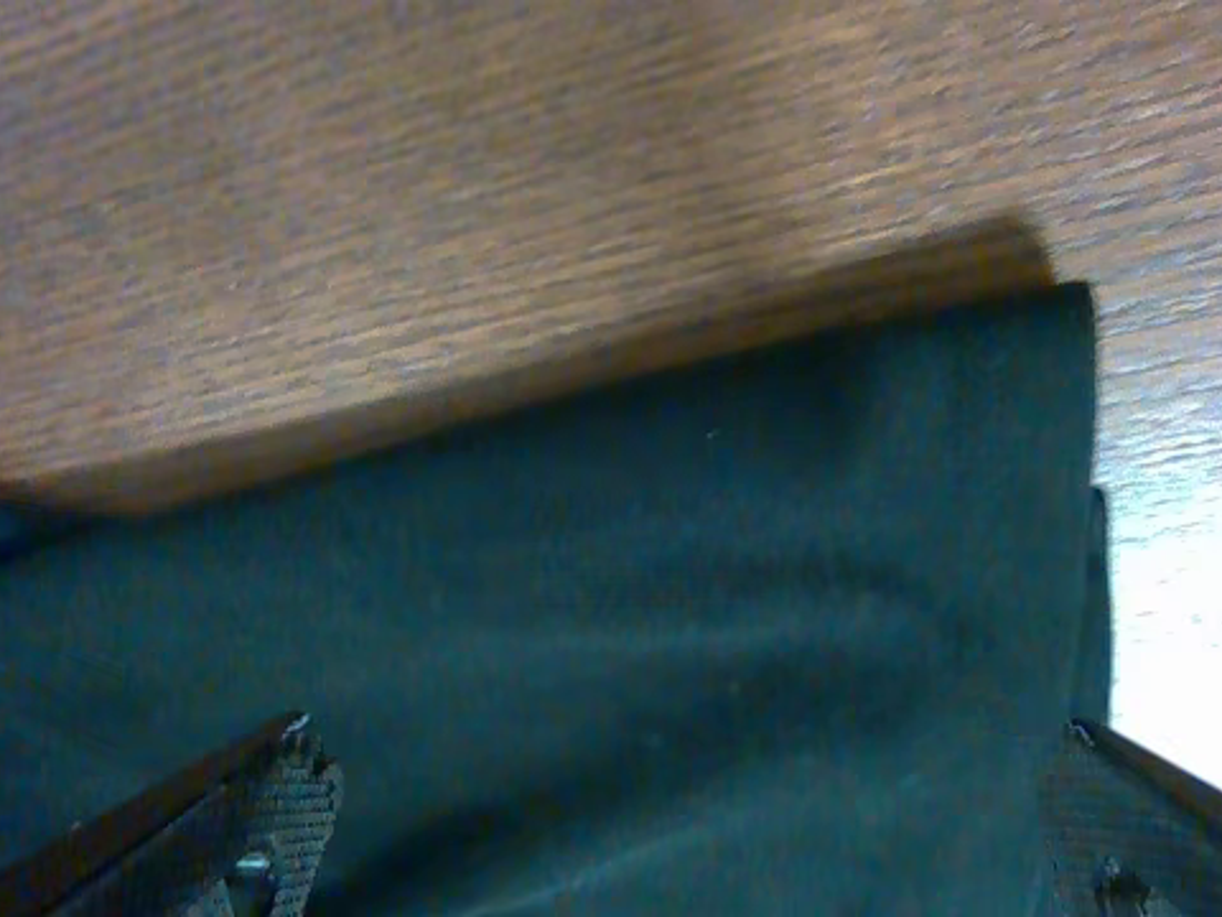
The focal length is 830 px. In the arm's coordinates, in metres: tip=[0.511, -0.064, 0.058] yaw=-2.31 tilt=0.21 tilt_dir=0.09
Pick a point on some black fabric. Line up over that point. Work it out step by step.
Black fabric: pixel (668, 625)
Where the gripper would land: (735, 556)
Gap right in the picture ≈ -0.013 m
Gap up in the picture ≈ -0.016 m
Picture right, in the arm's axes = (cos(yaw), sin(yaw)) = (cos(-2.31), sin(-2.31)) = (-0.674, -0.739)
Picture up, in the arm's axes = (-sin(yaw), cos(yaw)) = (0.739, -0.674)
Move = gap right * picture right + gap up * picture up = -0.013 * (-0.674, -0.739) + (-0.016) * (0.739, -0.674) = (-0.003, 0.020) m
New position = tip + move = (0.511, -0.064) + (-0.003, 0.020) = (0.508, -0.044) m
Length of the move = sqrt((-0.003)^2 + 0.020^2) = 0.02022 m
Lined up before the move (within 0.02 m)? 0.02022 >= 0.02, so no
